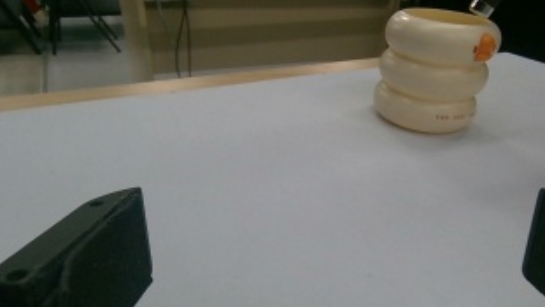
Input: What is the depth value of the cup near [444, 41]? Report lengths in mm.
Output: About 318 millimeters.
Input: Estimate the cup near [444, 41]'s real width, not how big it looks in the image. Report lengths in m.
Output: About 0.097 meters.
